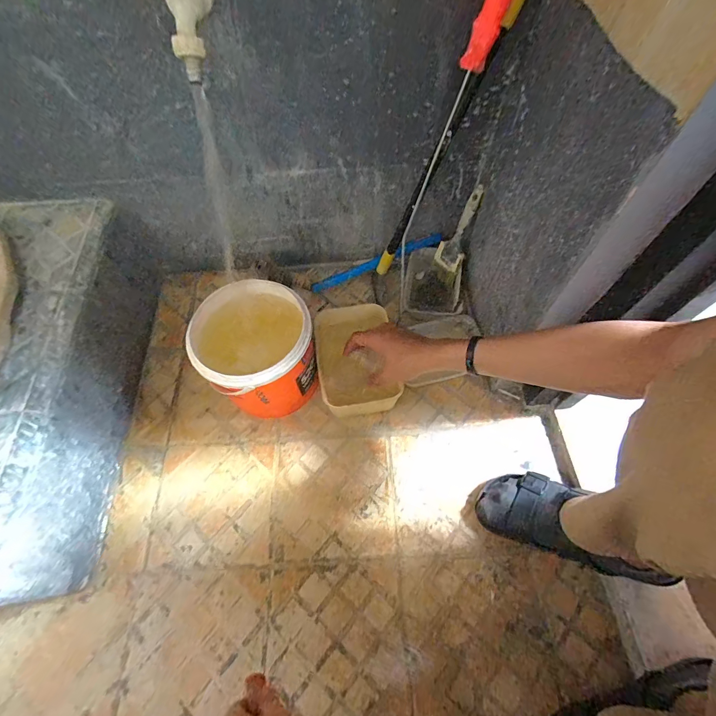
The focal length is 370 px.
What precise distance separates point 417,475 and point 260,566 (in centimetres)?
28.9

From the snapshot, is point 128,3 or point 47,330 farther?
point 47,330

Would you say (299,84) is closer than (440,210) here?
Yes

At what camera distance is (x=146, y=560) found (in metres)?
0.579

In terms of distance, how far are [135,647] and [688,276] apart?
2.701 ft

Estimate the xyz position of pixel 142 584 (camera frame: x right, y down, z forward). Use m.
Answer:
(-0.329, 0.345, 0.565)

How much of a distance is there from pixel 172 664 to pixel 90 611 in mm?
150

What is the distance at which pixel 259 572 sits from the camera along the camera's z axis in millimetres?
574

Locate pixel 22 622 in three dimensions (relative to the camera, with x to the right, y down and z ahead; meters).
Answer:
(-0.497, 0.391, 0.547)

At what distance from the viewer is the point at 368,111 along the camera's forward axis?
0.592 m

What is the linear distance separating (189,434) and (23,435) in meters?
0.240

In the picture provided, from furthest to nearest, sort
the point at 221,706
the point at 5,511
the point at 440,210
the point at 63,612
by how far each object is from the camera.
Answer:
the point at 440,210, the point at 63,612, the point at 221,706, the point at 5,511

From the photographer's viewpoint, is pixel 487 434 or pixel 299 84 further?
pixel 487 434

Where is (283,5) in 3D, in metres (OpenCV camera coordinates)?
(-0.095, -0.451, 0.474)

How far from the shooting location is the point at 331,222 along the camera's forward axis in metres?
0.764

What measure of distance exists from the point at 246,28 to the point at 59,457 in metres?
0.636

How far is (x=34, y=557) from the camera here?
1.548ft

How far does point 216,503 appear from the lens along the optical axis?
24.30 inches

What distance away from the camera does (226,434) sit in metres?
0.682

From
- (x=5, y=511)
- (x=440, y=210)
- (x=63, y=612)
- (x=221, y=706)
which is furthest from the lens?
(x=440, y=210)

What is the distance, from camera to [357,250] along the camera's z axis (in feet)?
2.726

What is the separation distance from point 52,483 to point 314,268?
60.6cm

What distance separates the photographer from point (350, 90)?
0.565 metres
